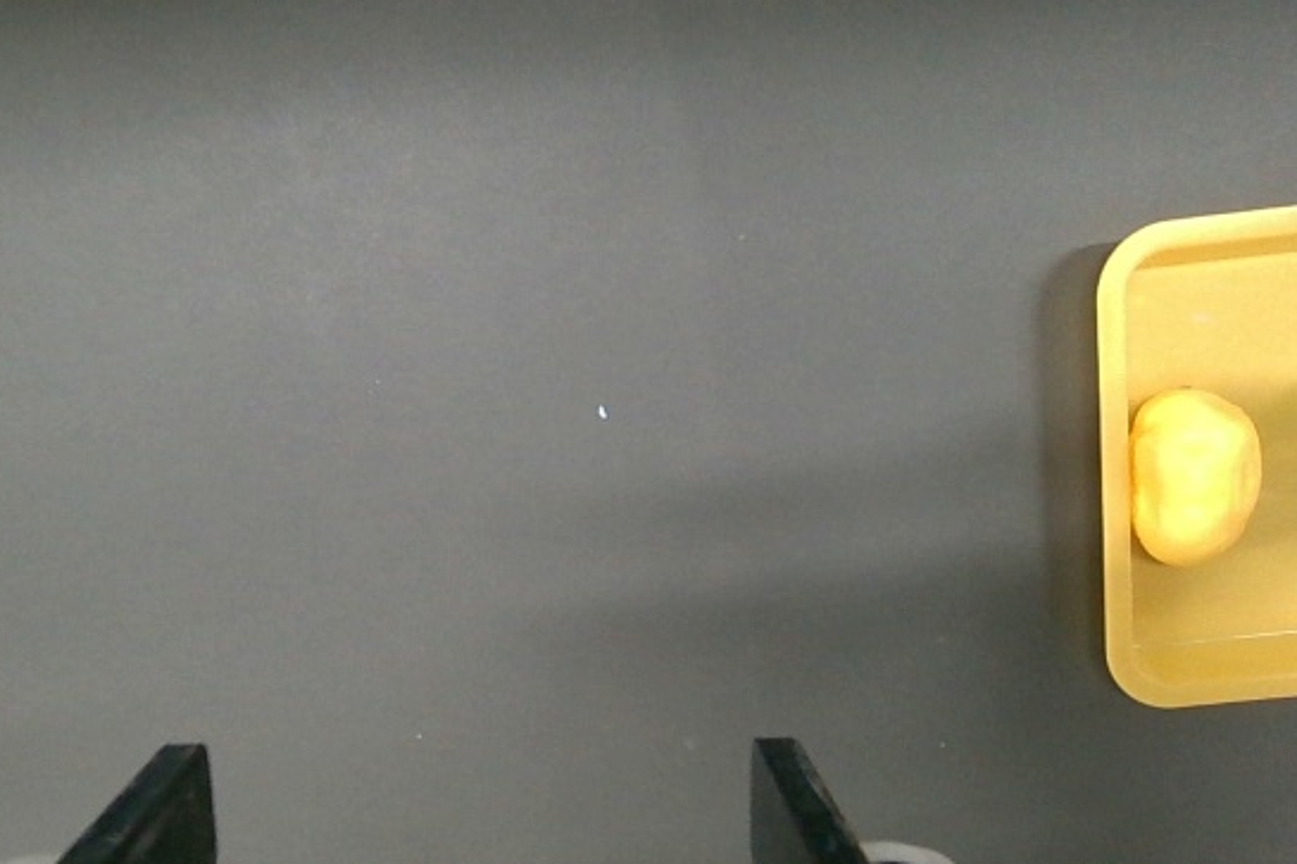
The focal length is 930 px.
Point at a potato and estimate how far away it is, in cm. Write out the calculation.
Position in the image: (1193, 477)
Edge pixels: (1197, 389), (1197, 565)
Apparent span = 565 - 389 = 176 px
Actual span: about 9.1 cm
Depth = focal length * actual span / apparent span = 930 * 9.1 / 176 = 48.1 cm
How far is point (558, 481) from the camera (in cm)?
52.3
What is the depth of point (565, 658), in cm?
53.9
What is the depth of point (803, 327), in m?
0.507
